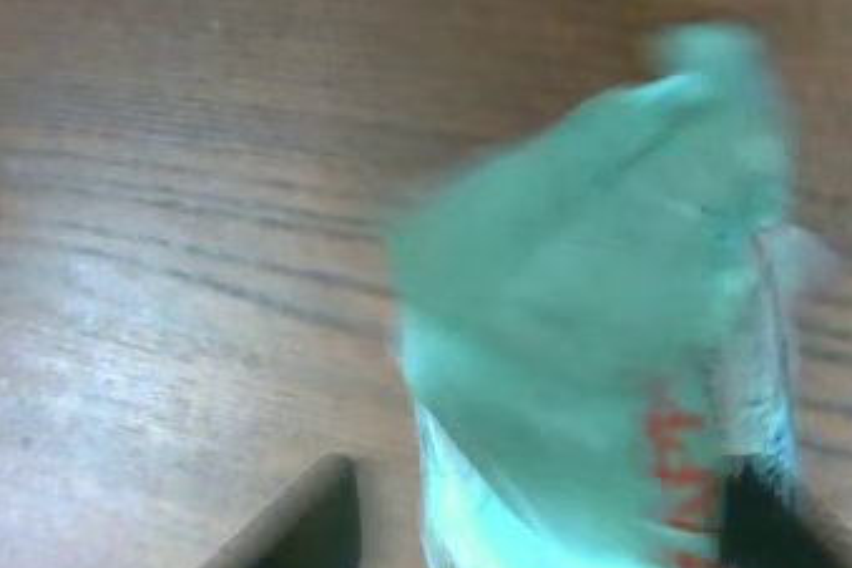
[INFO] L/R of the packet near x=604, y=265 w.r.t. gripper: right
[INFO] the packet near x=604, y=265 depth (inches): 6
